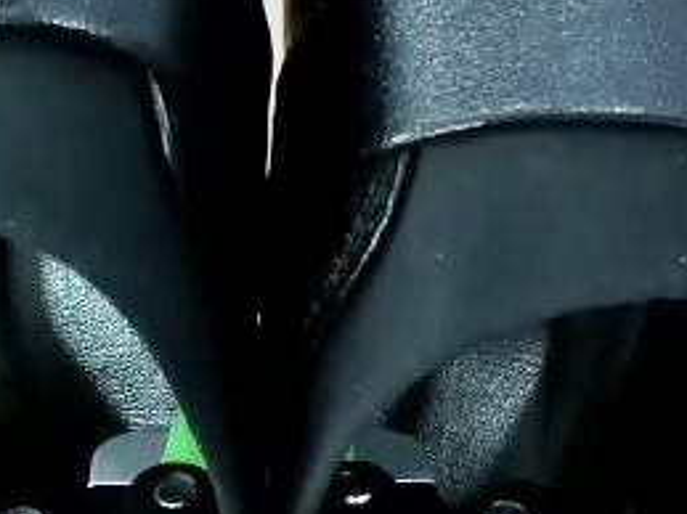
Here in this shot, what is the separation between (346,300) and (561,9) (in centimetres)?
3.6

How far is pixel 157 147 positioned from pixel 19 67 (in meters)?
0.016

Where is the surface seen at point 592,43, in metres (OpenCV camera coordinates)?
(0.025, -0.020, 0.091)

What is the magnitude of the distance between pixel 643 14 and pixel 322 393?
50mm

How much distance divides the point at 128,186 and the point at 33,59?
1.6 centimetres

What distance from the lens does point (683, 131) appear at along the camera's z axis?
0.092m

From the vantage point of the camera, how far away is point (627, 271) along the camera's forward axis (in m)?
0.088

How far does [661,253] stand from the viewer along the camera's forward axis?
0.089 meters

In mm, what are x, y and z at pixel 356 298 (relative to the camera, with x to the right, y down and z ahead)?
(1, 4, 96)

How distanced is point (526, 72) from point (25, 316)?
7.6cm

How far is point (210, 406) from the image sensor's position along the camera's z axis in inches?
3.85

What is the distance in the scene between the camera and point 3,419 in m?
0.130

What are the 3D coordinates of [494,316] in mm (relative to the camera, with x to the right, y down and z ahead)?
(14, 6, 88)

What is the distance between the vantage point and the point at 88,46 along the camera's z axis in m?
0.092

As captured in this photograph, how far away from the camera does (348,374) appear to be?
0.094 m

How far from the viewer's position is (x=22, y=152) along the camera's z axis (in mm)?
86

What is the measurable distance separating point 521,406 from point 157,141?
2.61 inches

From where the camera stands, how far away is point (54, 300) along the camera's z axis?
0.414ft
